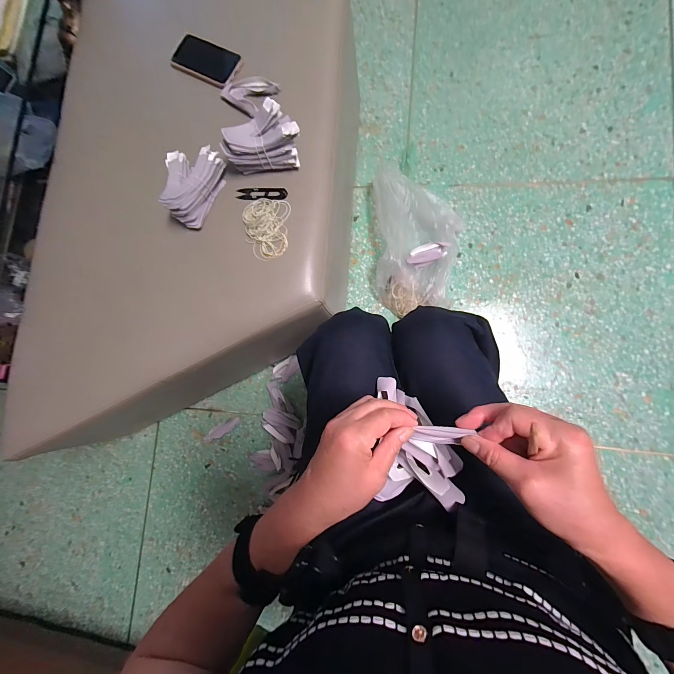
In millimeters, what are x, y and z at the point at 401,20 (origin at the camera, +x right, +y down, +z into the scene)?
(213, -1041, 1034)

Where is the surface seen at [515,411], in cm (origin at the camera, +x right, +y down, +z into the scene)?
(14.6, 6.1, 25.8)

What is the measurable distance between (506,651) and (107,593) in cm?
118.8

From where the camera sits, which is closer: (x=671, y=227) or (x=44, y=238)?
(x=44, y=238)

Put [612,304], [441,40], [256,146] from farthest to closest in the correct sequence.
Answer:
1. [441,40]
2. [612,304]
3. [256,146]

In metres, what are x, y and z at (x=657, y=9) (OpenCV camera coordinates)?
(0.931, -0.953, 0.914)

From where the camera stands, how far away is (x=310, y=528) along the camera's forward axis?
0.268 metres

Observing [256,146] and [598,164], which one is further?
[598,164]

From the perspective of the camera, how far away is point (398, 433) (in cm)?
29.9

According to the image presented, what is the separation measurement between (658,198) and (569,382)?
560 millimetres

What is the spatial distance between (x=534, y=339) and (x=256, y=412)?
31.86 inches

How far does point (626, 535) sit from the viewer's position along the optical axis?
0.220 m

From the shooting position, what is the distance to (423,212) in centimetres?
85.5

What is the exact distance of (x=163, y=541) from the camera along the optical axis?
2.970ft

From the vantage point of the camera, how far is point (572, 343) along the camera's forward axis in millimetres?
830

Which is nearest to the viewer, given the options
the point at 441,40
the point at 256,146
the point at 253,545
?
the point at 253,545

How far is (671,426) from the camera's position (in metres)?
0.786

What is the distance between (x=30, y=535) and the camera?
3.226 ft

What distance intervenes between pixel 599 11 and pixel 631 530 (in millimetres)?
1428

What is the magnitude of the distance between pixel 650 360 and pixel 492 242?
1.645 feet

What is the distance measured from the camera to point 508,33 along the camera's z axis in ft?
3.184

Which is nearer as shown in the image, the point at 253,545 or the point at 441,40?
the point at 253,545

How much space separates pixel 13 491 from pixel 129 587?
1.663ft
